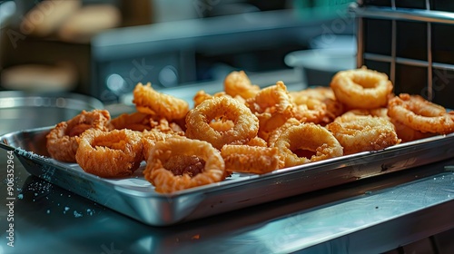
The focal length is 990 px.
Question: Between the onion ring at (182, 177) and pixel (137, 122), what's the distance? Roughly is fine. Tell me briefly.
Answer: Roughly 19 cm in a straight line.

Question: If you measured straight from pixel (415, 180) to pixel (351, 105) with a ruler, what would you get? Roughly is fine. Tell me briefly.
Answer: Roughly 15 cm.

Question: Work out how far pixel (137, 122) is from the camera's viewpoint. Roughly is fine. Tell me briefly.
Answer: Roughly 111 cm from the viewpoint.

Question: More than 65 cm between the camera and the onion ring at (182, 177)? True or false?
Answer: true

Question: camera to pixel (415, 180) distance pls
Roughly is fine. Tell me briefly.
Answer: The camera is 104 cm from pixel (415, 180).

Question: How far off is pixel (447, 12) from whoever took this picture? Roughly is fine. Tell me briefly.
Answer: Close to 115 cm.

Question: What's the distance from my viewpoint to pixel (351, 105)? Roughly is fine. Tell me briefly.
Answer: 115 cm from the camera.

